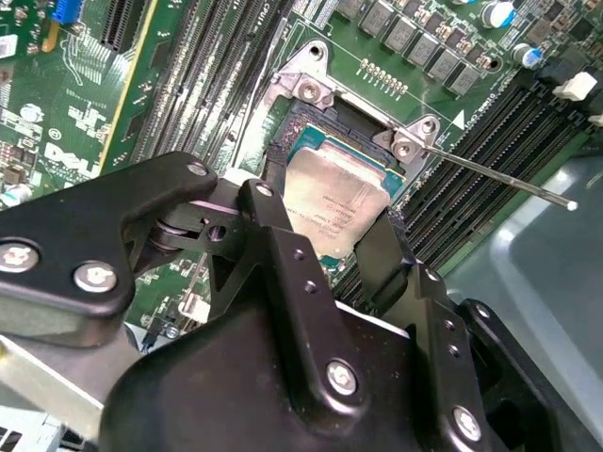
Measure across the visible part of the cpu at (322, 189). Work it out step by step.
Physical size ~ 4.3 cm
Edges: (286, 165), (373, 223)
Size in the image = sqrt((373 - 286)**2 + (223 - 165)**2) = 105 px
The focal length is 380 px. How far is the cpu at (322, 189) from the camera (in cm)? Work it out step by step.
Distance = focal length * physical size / size in the image = 380 * 4.3 / 105 = 15.6 cm
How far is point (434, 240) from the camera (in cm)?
18.6
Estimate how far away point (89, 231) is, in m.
0.068
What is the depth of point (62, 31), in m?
0.142
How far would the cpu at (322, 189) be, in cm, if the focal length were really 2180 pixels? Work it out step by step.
Distance = focal length * physical size / size in the image = 2180 * 4.3 / 105 = 89.3 cm
